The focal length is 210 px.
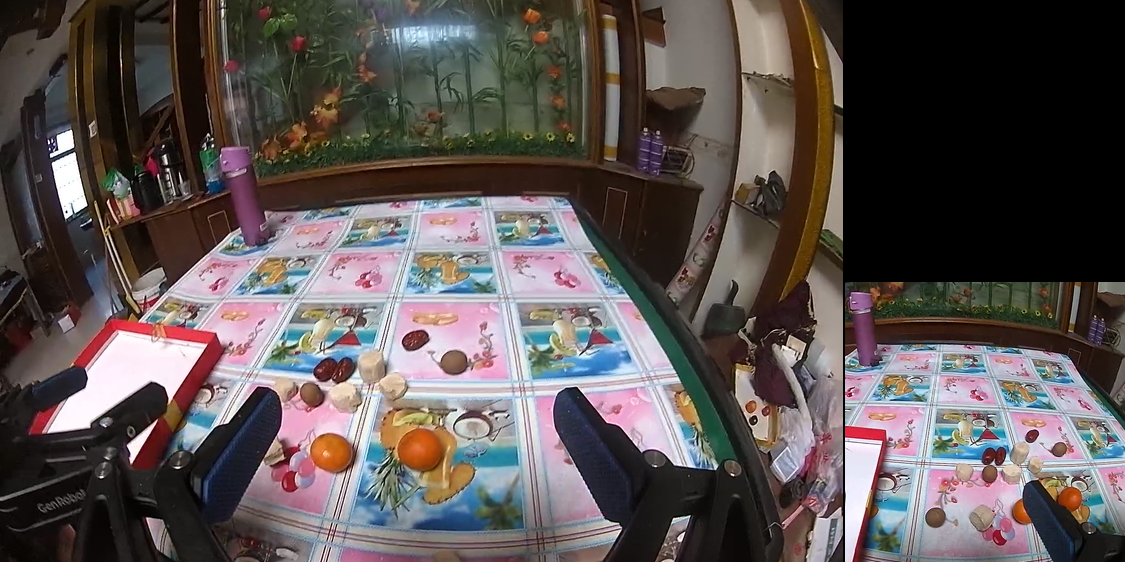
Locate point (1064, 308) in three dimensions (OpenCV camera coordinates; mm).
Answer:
(631, -812, 1315)

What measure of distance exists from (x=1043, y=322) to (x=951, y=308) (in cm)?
66.4

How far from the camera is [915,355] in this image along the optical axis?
582mm

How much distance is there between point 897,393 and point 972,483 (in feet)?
0.849

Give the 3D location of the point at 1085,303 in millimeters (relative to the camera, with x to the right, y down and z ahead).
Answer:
(859, -908, 1347)

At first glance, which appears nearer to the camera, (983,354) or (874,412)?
(874,412)

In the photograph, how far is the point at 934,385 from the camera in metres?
0.454

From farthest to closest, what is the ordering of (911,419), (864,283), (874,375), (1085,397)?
(864,283)
(1085,397)
(874,375)
(911,419)

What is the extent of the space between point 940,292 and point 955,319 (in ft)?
0.739

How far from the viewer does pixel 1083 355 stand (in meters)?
1.394

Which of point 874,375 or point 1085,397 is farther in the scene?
point 1085,397

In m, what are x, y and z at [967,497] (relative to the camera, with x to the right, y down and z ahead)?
(-0.019, 0.092, 0.246)

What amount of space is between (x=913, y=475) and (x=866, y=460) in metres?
0.071

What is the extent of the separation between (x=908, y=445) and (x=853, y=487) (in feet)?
0.357

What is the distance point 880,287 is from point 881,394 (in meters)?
1.074

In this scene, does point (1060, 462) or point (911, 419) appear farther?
point (911, 419)

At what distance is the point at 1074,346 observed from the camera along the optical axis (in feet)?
4.559

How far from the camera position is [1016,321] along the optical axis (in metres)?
1.339

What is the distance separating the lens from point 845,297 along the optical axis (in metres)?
0.993

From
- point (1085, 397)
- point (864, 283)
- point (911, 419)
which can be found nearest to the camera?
point (911, 419)

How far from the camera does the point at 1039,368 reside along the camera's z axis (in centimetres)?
61.7

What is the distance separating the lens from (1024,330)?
130.9cm

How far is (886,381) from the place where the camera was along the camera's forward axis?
441 mm
